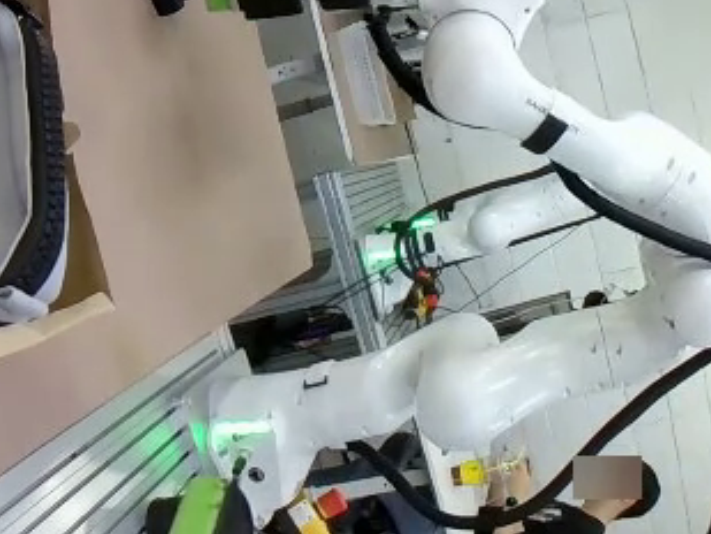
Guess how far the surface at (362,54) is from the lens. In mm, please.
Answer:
2282 mm
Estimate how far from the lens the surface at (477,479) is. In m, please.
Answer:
2.052 m
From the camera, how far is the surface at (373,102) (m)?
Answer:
2.305 m
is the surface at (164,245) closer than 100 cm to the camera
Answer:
yes
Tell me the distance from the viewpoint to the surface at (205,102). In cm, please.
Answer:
97.1 cm
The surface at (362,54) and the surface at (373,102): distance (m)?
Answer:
0.140 m
